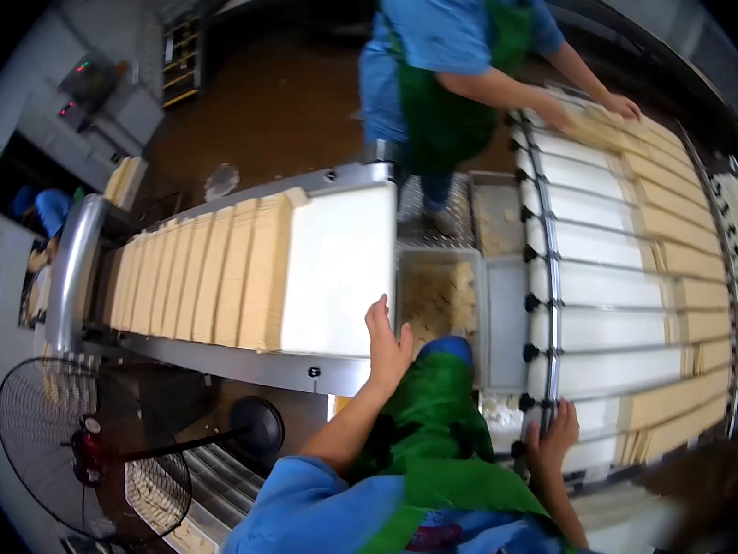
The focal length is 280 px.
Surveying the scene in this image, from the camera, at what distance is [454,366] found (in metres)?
0.612

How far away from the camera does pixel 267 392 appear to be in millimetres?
1392

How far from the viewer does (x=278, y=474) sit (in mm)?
258

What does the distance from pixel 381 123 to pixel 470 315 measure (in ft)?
3.171

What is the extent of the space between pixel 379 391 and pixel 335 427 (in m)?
0.089

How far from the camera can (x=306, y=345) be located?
0.600 meters

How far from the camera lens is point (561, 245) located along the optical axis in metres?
0.476

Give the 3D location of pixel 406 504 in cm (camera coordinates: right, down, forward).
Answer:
(3.3, 20.7, 19.5)

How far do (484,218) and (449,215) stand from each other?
203mm

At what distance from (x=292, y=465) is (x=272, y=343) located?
0.354m

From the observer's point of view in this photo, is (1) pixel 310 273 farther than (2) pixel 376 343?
Yes

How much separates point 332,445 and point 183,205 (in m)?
2.451

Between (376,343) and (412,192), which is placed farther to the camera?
(412,192)

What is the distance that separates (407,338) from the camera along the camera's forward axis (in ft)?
1.522

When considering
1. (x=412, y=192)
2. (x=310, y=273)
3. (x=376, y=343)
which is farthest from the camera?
(x=412, y=192)

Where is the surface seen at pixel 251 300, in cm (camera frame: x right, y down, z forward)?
(-27.5, 5.2, 62.0)

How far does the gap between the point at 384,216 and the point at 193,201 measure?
7.133ft

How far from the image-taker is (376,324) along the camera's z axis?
46.4 cm

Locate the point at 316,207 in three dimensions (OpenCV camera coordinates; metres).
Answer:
(-0.130, -0.171, 0.677)

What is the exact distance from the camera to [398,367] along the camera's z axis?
432 mm

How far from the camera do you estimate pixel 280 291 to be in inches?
25.09

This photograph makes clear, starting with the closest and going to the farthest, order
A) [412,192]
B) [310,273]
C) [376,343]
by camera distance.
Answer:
[376,343] → [310,273] → [412,192]
